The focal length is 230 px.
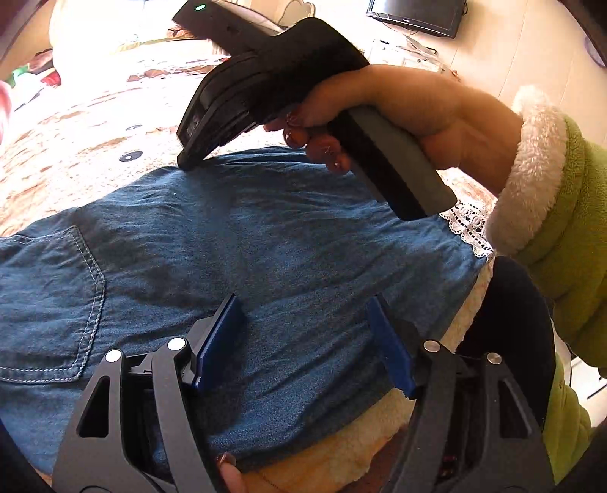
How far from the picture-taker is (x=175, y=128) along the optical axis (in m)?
0.249

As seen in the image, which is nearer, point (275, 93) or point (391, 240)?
point (275, 93)

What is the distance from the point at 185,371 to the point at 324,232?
0.395 ft

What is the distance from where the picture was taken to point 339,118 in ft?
0.347

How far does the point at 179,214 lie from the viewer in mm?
137

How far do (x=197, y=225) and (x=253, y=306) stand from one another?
6.3cm

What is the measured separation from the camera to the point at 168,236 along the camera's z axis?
12.2cm

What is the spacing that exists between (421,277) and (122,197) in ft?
0.734

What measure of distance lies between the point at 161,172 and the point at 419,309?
0.219 meters

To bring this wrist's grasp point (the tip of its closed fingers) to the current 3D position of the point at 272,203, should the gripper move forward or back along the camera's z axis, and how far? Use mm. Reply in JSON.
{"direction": "forward", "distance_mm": 36}

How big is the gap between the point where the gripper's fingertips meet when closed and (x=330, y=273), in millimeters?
24

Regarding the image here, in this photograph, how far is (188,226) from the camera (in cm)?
13.2

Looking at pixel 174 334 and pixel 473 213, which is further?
pixel 473 213

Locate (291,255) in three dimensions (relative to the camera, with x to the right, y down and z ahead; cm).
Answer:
(-0.7, 0.8, 13.8)

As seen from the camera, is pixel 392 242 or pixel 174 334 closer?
pixel 174 334

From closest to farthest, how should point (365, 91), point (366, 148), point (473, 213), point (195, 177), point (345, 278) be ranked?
point (365, 91), point (366, 148), point (345, 278), point (195, 177), point (473, 213)

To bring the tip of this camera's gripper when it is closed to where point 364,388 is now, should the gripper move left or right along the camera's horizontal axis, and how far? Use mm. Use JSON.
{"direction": "right", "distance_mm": 30}

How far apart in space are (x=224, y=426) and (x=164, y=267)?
0.085 m

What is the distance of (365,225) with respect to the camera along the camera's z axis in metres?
0.175

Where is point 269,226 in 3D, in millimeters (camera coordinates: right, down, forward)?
(-22, -10, 149)

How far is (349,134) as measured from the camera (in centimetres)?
11.0

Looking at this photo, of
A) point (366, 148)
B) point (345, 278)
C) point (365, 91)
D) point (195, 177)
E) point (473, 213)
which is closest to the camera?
point (365, 91)

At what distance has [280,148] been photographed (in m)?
0.217

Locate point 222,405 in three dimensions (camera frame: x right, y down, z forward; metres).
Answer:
(-0.034, 0.070, 0.078)

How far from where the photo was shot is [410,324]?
0.294 ft

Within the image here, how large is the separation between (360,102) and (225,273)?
0.361 ft

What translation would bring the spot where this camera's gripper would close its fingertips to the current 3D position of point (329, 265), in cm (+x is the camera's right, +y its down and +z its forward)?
(1.6, -2.1, 0.8)
